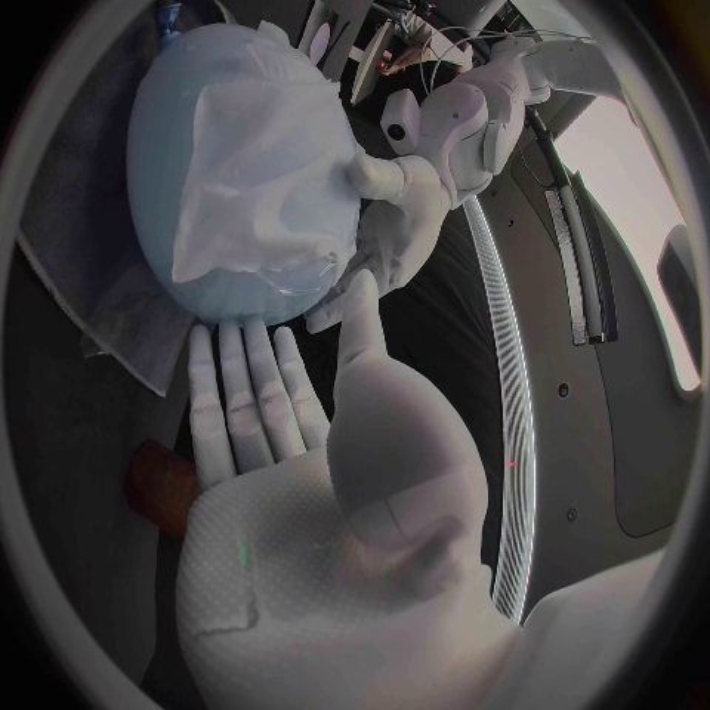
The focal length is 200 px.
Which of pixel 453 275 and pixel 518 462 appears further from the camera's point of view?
pixel 453 275

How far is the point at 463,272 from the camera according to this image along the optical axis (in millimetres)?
1489

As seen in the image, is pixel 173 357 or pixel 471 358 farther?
pixel 471 358

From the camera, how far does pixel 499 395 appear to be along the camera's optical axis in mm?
1242

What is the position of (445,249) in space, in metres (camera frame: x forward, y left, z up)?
(1.480, -0.815, 0.713)

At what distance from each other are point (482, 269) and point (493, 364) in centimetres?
84.5

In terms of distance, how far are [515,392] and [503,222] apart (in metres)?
1.385

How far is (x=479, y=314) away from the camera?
1.415 m

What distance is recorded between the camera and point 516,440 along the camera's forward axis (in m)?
1.037

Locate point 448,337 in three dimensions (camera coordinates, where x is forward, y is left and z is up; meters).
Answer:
(1.167, -0.628, 0.086)

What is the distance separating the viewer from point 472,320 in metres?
1.342

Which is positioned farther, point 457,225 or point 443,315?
point 457,225

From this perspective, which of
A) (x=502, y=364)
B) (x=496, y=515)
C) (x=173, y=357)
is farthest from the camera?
(x=502, y=364)

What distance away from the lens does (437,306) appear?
120.2 centimetres

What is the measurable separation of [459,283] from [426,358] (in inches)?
29.28

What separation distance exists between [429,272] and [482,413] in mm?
841

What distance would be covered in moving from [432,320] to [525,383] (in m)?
0.825

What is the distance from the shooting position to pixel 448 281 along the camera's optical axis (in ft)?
4.417

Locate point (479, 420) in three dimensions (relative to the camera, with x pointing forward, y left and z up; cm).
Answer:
(108.9, -83.4, -33.6)

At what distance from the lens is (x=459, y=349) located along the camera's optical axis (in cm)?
117.7

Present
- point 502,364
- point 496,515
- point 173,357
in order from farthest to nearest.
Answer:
1. point 502,364
2. point 496,515
3. point 173,357

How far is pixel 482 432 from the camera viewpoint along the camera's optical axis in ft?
3.527

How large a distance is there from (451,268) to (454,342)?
1.855 ft
